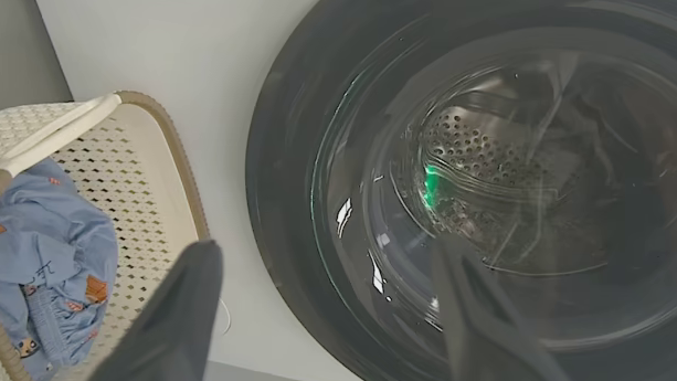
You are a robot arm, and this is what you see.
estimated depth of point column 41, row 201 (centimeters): 43.5
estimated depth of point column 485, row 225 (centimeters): 51.0
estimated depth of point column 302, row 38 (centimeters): 36.3
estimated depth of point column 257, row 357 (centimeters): 65.9
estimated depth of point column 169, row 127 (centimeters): 47.4
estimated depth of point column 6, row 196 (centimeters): 41.6
